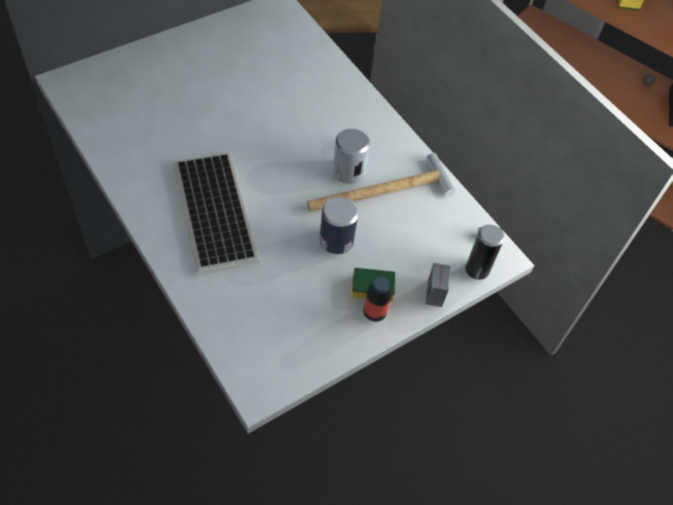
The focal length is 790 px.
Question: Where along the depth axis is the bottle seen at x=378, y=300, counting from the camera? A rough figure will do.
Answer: 1.5 meters.

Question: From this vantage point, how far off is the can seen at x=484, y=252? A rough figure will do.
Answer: 1.6 meters.

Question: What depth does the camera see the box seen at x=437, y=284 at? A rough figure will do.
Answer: 1.6 meters.

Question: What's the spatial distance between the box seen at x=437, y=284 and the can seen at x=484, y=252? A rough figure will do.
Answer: 0.1 meters.

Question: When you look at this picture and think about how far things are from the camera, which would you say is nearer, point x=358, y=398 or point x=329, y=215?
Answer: Point x=329, y=215.

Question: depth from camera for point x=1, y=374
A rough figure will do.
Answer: 2.3 meters.

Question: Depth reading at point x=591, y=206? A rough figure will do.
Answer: 2.0 meters.

